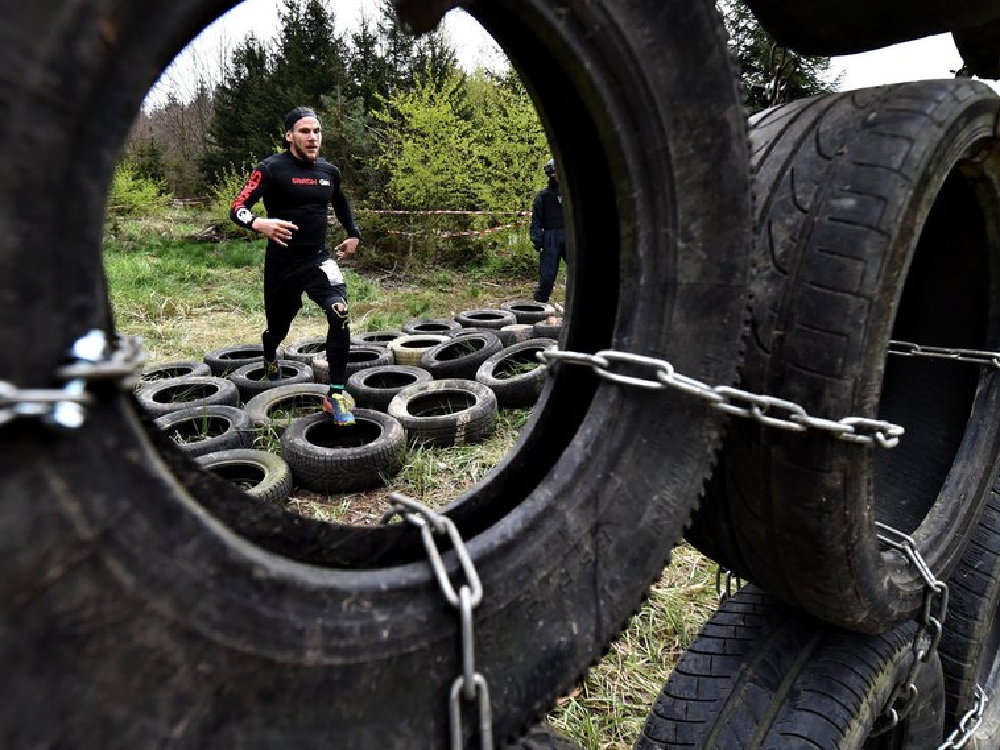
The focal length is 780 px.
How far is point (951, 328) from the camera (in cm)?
220.2
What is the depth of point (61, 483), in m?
1.139
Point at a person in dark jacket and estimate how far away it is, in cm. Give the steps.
Location: (301, 248)
Edges: (288, 112), (334, 422)
Span in pixels = sqrt((334 - 288)**2 + (422 - 112)**2) = 313 px
True span ~ 170.3 cm
Depth = focal length * true span / span in pixels = 780 * 170.3 / 313 = 424.4 cm
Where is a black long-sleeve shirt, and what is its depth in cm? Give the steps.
Location: (296, 201)
Edges: (248, 182), (360, 235)
Span in pixels = sqrt((360 - 248)**2 + (235 - 182)**2) = 124 px
True span ~ 67.3 cm
Depth = focal length * true span / span in pixels = 780 * 67.3 / 124 = 423.3 cm
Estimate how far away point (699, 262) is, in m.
1.489
